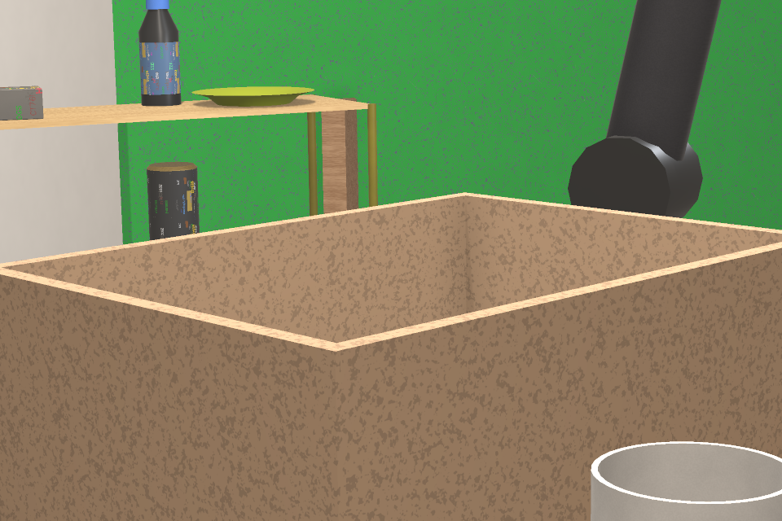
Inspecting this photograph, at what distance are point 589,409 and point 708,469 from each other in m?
0.08

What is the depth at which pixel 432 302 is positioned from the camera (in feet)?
3.80

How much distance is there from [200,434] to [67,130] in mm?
1815

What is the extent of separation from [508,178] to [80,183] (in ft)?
5.18

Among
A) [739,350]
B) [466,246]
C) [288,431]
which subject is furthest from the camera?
[466,246]

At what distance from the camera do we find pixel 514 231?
44.92 inches

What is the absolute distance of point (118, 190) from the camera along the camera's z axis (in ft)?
8.94

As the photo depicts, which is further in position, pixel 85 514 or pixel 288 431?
pixel 85 514

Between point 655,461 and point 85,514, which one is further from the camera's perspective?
point 85,514

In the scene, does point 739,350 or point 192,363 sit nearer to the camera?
point 192,363

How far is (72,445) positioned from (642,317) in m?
0.31

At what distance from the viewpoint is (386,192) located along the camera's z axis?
149.93 inches

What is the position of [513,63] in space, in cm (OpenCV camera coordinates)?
(29.3, -47.0, 390.8)

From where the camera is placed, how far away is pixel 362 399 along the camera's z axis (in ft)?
2.34

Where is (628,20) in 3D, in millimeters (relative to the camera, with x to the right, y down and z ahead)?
(585, -591, 4035)

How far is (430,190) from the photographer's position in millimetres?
3859

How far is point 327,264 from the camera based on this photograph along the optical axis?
1.08 metres

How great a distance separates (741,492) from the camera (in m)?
0.76

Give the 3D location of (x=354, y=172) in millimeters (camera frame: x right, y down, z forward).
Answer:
(-83, -202, 3739)

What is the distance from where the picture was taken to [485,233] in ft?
3.81

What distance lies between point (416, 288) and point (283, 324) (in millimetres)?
123

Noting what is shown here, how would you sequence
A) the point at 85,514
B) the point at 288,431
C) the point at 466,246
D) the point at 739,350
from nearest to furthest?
the point at 288,431, the point at 85,514, the point at 739,350, the point at 466,246

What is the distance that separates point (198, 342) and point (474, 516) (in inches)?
6.08
